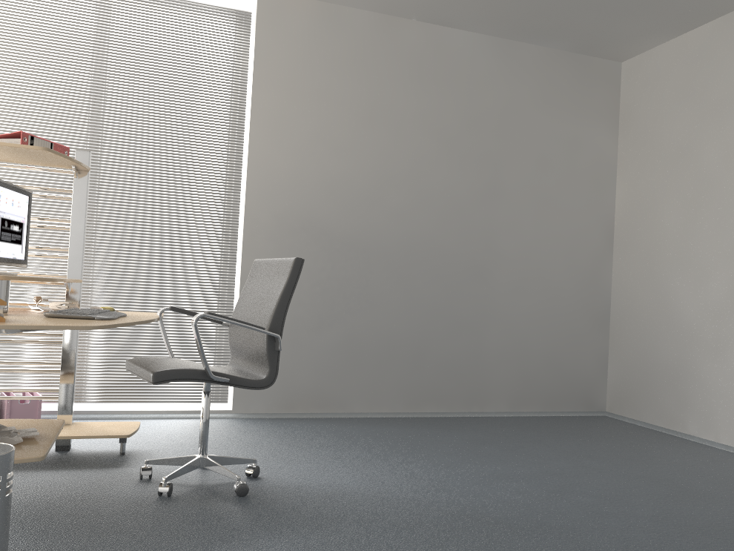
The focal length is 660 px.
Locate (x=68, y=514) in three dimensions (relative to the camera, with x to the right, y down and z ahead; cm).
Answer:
(-113, 91, 250)

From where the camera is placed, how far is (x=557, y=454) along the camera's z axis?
12.9 feet

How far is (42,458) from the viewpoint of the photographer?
226 cm

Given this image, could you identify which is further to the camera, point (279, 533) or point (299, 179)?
point (299, 179)

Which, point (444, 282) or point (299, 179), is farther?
point (444, 282)

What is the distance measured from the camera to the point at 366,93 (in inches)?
191

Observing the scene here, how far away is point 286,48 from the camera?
4667 mm

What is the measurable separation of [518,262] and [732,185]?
1.59 m

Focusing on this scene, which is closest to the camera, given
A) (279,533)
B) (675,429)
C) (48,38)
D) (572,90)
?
(279,533)

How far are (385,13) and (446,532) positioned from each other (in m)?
3.78

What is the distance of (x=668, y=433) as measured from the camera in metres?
4.80

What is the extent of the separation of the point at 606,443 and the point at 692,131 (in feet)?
7.72

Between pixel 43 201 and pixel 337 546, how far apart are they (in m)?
3.09

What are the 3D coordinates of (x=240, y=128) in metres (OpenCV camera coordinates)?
(-0.89, -1.03, 4.62)

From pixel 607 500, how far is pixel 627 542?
54 cm

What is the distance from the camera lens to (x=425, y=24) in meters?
5.01

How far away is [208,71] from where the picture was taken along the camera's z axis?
456 centimetres

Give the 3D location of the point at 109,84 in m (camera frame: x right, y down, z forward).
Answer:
(-1.70, -1.27, 4.36)

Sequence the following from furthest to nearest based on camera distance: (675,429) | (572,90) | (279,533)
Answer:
(572,90)
(675,429)
(279,533)

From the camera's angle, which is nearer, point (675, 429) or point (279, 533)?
point (279, 533)

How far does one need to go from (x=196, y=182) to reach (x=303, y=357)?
142cm

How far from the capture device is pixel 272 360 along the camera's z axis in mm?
2923

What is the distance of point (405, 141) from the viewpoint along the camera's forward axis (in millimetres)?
4951
